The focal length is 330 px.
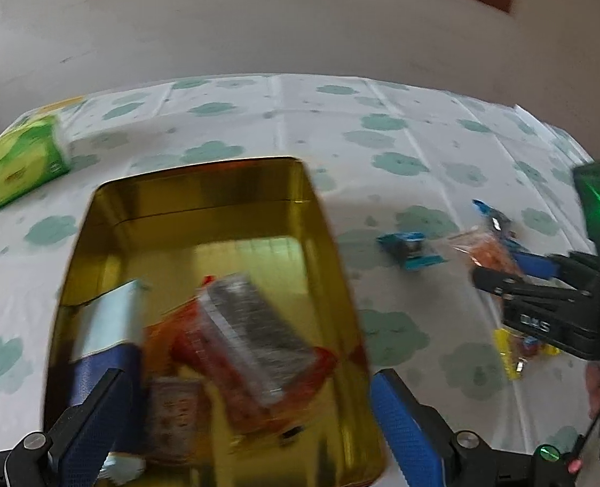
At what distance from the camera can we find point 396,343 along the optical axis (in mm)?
215

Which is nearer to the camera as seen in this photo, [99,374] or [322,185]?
[99,374]

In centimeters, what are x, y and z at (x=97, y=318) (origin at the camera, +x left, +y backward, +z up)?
(11.7, -16.2, -4.2)

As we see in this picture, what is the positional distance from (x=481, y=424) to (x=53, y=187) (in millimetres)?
486

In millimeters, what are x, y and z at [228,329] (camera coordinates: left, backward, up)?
(31, -137, -37)

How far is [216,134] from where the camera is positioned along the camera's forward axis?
0.380 m

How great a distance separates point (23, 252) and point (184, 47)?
1.056 m

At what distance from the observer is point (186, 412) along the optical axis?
150 millimetres

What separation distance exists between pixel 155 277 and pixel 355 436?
0.610 feet

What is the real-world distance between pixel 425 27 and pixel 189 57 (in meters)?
0.868

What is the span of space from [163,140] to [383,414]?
0.386 m

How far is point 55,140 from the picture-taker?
0.303 meters

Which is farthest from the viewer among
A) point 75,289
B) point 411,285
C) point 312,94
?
point 312,94

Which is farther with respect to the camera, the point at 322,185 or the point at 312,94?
the point at 312,94

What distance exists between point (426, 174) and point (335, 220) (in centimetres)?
14.1

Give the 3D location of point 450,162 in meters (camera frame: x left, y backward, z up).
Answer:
(-0.191, -0.375, 0.104)

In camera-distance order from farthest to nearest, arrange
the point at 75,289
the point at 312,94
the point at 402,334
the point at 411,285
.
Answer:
the point at 312,94
the point at 411,285
the point at 402,334
the point at 75,289

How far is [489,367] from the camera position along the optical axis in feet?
0.674

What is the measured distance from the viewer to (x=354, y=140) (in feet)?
1.263

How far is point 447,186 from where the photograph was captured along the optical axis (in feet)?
1.117

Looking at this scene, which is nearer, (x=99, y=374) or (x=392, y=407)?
(x=392, y=407)

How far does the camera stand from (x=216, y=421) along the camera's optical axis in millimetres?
173

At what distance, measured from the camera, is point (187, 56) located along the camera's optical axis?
1027mm
